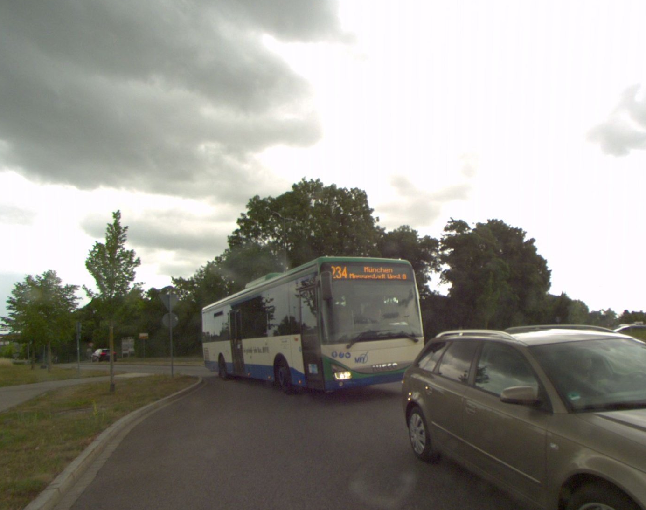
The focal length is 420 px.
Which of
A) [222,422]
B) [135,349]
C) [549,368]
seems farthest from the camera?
[135,349]

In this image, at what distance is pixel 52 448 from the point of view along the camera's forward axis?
634 cm

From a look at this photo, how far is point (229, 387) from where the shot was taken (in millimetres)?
14013

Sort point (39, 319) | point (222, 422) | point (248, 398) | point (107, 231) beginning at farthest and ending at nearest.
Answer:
point (39, 319) > point (107, 231) > point (248, 398) > point (222, 422)

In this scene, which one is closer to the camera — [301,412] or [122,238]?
[301,412]

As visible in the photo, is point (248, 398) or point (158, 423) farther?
point (248, 398)

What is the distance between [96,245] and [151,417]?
5974 mm

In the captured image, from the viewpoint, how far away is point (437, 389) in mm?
4347

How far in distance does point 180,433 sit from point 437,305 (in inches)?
1303

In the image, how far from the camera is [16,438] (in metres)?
7.45

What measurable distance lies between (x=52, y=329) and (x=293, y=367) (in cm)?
2276

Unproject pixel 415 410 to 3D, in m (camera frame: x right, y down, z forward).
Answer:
(1.01, 1.66, 4.32)

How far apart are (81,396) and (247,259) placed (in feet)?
81.1

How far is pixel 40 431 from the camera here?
8010mm

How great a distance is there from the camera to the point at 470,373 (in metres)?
3.69

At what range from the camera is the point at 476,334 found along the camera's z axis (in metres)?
39.8

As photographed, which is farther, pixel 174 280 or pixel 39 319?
pixel 174 280

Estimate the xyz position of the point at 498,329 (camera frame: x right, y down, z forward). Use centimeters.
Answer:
(1857, 770, 4226)

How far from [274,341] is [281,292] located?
1.30m

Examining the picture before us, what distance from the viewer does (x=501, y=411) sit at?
108 inches

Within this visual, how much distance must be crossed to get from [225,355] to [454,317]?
2726cm

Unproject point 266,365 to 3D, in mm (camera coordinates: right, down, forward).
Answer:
(-1476, 2931, 11212)

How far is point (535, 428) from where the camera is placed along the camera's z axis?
255 cm
